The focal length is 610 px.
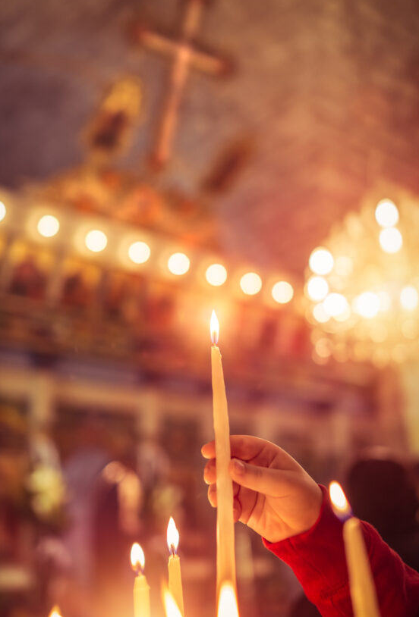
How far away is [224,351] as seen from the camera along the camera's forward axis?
664 centimetres

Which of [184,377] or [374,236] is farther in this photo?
[184,377]

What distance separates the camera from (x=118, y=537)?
4546 mm

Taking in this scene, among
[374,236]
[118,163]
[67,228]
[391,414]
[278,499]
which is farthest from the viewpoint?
[391,414]

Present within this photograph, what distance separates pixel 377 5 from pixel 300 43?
0.94m

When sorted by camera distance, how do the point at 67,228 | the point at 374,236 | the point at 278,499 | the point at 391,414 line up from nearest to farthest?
the point at 278,499 < the point at 374,236 < the point at 67,228 < the point at 391,414

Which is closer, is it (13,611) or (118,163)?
(13,611)

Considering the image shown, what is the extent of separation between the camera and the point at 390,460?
232cm

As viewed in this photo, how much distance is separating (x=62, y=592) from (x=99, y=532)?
0.57m

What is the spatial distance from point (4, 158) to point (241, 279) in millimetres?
2766

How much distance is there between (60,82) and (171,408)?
352 centimetres

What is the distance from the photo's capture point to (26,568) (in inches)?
192

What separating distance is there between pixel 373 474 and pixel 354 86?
517 cm

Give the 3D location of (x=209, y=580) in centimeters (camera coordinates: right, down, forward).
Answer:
(0, 233, 518)

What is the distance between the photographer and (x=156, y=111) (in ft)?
22.3

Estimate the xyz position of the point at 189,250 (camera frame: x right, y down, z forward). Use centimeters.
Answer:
(-21, -60, 642)

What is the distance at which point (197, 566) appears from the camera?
5687 millimetres

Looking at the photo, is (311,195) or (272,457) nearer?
(272,457)

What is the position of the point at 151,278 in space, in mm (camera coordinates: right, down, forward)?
(-590, -302, 6214)

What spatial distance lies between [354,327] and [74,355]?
8.87ft

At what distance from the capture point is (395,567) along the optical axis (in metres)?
1.04

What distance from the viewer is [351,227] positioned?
4.58 metres

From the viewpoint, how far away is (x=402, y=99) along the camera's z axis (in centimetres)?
634
